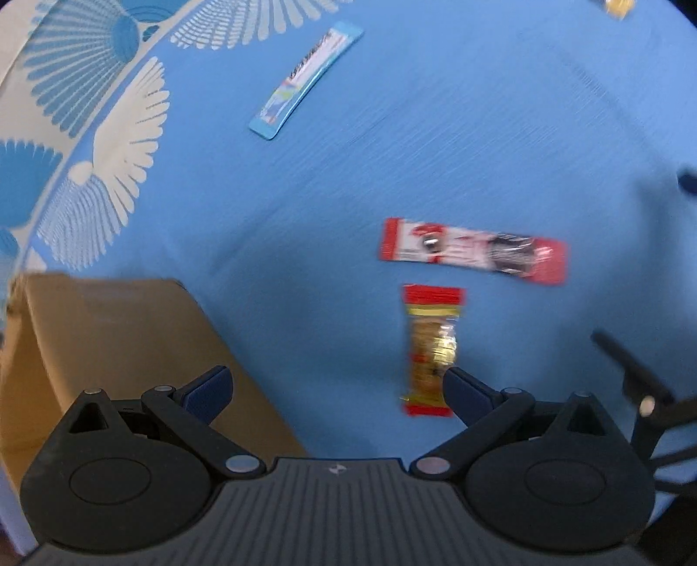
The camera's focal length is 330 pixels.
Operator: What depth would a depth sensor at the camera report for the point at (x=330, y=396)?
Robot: About 18.1 cm.
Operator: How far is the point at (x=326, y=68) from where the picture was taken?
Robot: About 18.4 cm.
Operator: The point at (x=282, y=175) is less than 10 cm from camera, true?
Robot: No.
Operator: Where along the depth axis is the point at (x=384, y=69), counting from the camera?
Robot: About 17.3 cm.
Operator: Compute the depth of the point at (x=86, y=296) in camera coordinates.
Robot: About 13.8 cm.
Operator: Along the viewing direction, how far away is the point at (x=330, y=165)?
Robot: About 18.2 cm.
